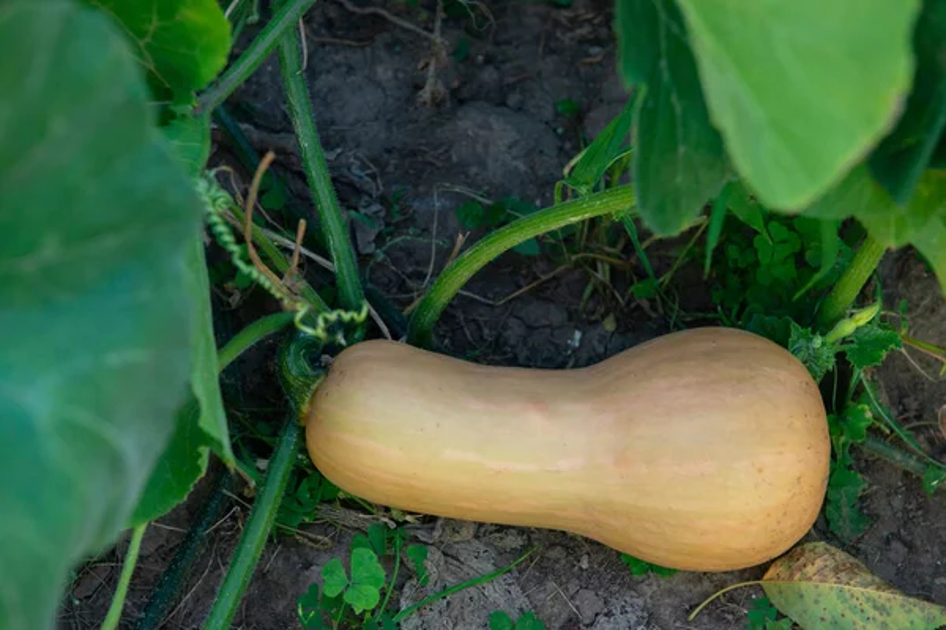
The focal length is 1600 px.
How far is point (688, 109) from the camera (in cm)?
64.0
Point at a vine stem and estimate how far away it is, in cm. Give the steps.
Location: (317, 169)
Opposite edges: (283, 37), (355, 307)
Size in the image = sqrt((355 - 283)**2 + (307 - 37)**2) = 279 px
Actual size ~ 13.8 cm
Depth = focal length * actual size / size in the image = 1600 * 13.8 / 279 = 79.1 cm
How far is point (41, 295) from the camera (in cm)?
56.0
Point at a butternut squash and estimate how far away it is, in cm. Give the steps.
Location: (590, 446)
Opposite edges: (311, 422), (826, 460)
Size in the image = sqrt((826 - 311)**2 + (460 - 422)**2) = 516 px
Actual size ~ 24.7 cm
Depth = focal length * actual size / size in the image = 1600 * 24.7 / 516 = 76.6 cm
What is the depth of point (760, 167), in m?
0.565
